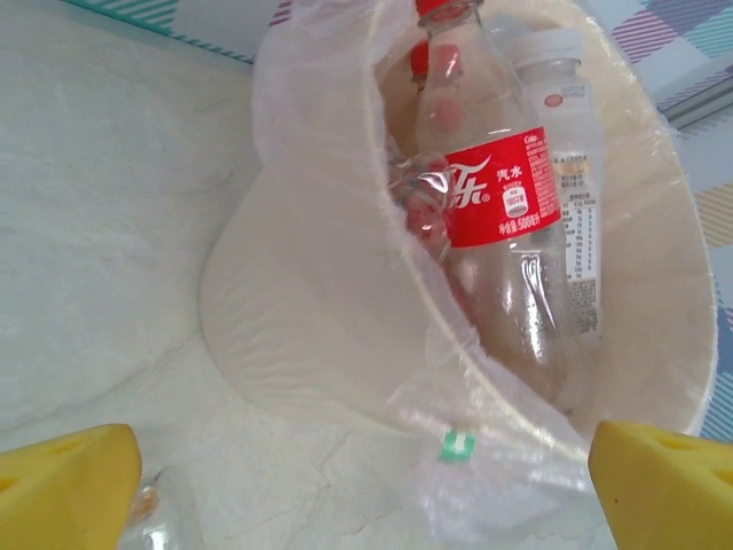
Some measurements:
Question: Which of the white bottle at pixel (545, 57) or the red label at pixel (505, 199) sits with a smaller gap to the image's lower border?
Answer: the red label

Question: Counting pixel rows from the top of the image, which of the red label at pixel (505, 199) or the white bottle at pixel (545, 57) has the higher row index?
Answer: the red label

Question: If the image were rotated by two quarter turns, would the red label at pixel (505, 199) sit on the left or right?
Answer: left

